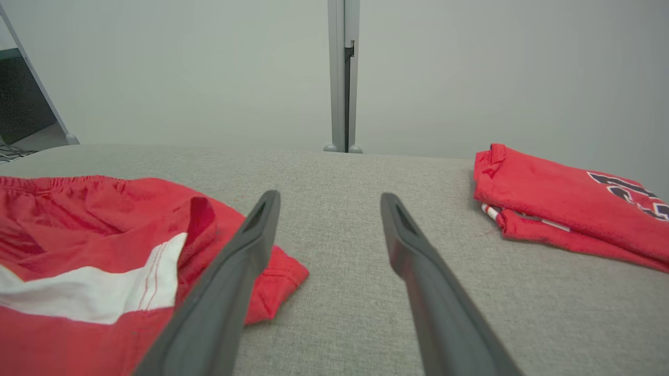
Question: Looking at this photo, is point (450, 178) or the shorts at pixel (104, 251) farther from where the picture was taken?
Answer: point (450, 178)

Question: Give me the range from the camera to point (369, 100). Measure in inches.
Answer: 25.3

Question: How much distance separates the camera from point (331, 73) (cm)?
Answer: 62.6

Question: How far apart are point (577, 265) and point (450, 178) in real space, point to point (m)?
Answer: 0.158

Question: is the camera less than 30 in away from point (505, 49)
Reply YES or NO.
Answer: YES

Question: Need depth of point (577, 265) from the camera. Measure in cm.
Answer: 21.6

